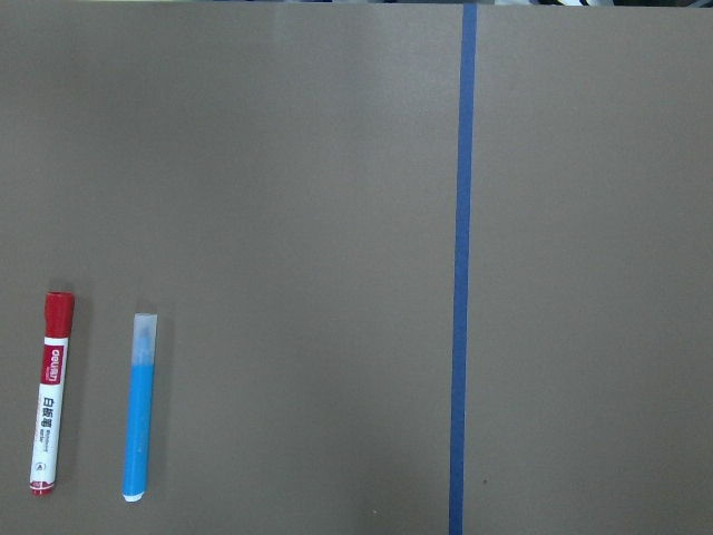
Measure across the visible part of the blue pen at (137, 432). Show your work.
Real size ≈ 13.3 cm
Edge pixels: (133, 501), (145, 313)
Size in the image = √((145 - 133)² + (501 - 313)²) = 188 px
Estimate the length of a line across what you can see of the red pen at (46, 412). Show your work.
Real size ≈ 14.4 cm
Edge pixels: (38, 495), (60, 292)
Size in the image = √((60 - 38)² + (495 - 292)²) = 204 px
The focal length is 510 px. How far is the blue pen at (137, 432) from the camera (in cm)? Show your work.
Depth = focal length · real size / size in the image = 510 · 13.3 / 188 = 36.1 cm
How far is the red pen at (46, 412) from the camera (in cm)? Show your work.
Depth = focal length · real size / size in the image = 510 · 14.4 / 204 = 36.0 cm
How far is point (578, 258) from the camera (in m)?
0.373
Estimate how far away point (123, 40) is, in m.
0.366
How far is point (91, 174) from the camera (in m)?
0.368
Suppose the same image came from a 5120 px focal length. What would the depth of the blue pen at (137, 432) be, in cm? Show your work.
Depth = focal length · real size / size in the image = 5120 · 13.3 / 188 = 362.2 cm
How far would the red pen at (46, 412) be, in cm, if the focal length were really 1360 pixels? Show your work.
Depth = focal length · real size / size in the image = 1360 · 14.4 / 204 = 96.0 cm
